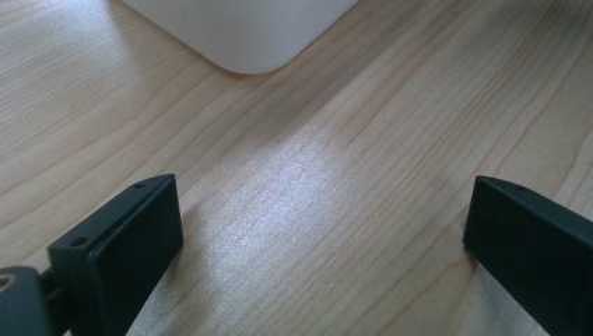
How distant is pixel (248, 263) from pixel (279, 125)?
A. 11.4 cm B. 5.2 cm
B.
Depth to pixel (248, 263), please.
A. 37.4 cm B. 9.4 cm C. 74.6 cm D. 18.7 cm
B.
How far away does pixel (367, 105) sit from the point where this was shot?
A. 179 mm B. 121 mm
B.
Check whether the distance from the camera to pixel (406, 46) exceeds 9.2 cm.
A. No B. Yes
B.
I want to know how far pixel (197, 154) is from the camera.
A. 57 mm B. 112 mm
B.
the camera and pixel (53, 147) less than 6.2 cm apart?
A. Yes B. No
B.
